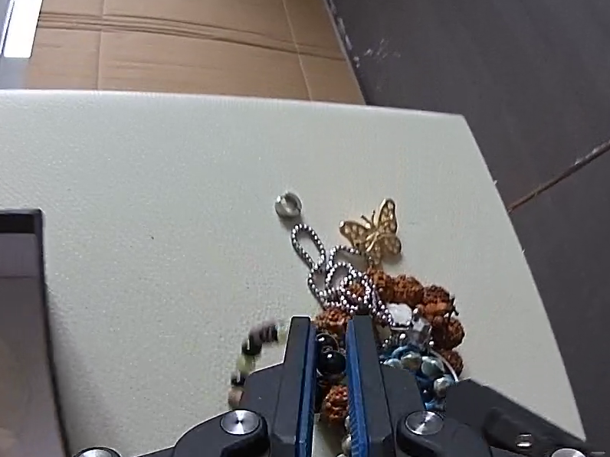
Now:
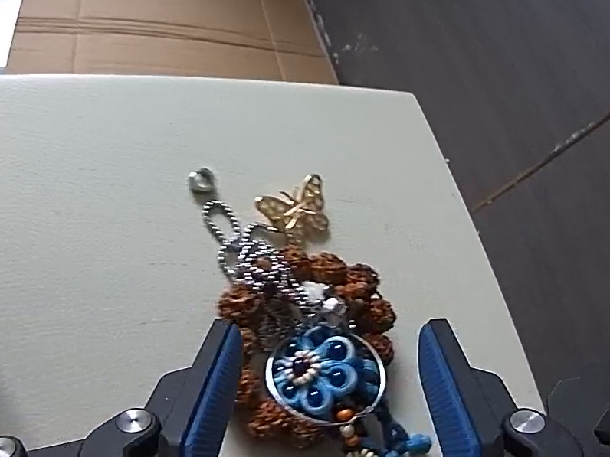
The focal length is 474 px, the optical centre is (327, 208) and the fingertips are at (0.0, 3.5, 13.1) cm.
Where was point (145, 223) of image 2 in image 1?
[235, 247]
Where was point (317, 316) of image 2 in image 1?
[404, 336]
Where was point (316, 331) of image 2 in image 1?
[403, 350]
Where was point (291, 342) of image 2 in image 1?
[380, 361]
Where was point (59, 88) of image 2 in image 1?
[137, 108]
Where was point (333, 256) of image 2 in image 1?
[411, 278]
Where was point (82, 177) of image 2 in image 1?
[170, 200]
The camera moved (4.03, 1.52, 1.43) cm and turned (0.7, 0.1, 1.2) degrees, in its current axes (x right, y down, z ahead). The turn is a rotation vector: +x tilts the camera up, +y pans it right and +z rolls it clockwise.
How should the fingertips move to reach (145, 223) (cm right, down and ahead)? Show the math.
Match in image 1: (235, 247)
Lens distortion: too large to triangulate
Depth by eye ≈ 20.1 cm
Right of the camera ≈ -8.1 cm
Down from the camera ≈ 0.7 cm
Offset = (right, down, depth) - fingertips = (-8.1, 0.7, 20.1) - (0.0, 3.5, 13.1) = (-8.1, -2.8, 7.0) cm
Between the fingers? no
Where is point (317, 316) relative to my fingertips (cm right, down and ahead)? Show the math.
Match in image 1: (404, 336)
Lens distortion: small
With the camera's turn undone = (404, 336) rotated by (-0.7, -0.1, -1.2) degrees = (406, 341)
Disparity in x = 406 - 317 = 89 px
Pixels from centre = 406 - 327 = 79 px
Depth = (focal length * move right - pixels from centre * move ahead) / disparity = (474 * 4.03 - 79 * 1.43) / 89 = (1910.22 - 112.97) / 89 = 1797.25 / 89 = 20.2 cm
Right of the camera = (x - centre x) * depth / focal length = (317 - 327) * 20.2 / 474 = -0.4 cm
Down from the camera = (y - centre y) * depth / focal length = (316 - 208) * 20.2 / 474 = 4.6 cm
Offset = (right, down, depth) - fingertips = (-0.4, 4.6, 20.2) - (0.0, 3.5, 13.1) = (-0.4, 1.1, 7.1) cm
Between the fingers? no
